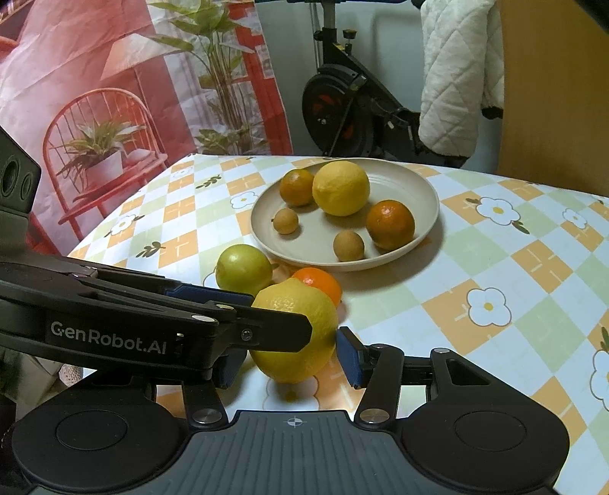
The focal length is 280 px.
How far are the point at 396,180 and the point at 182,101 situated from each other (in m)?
0.853

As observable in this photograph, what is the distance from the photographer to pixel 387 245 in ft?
0.752

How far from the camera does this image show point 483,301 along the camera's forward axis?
187mm

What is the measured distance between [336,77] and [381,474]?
1.263 metres

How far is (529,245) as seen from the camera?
0.210 metres

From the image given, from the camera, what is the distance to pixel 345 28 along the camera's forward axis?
1021 millimetres

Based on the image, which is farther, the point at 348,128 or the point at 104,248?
the point at 348,128

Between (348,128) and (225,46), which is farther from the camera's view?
(348,128)

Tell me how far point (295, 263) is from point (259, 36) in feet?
3.425

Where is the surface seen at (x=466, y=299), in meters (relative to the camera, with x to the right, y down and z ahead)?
(0.137, 0.026, 0.194)

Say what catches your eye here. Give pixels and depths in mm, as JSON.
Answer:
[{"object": "plate", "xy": [423, 190], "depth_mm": 274}, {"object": "exercise bike", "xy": [343, 107], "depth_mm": 1049}, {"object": "quilted white cloth", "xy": [453, 76], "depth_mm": 461}]

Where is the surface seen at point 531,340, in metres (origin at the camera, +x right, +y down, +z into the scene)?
(0.177, 0.056, 0.150)

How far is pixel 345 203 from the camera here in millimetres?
262

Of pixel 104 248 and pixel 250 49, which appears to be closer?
pixel 104 248

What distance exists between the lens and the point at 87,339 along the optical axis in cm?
6.0

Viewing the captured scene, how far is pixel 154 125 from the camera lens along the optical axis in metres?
0.805

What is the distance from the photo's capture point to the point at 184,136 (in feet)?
2.924

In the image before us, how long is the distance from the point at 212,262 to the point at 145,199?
0.295 m
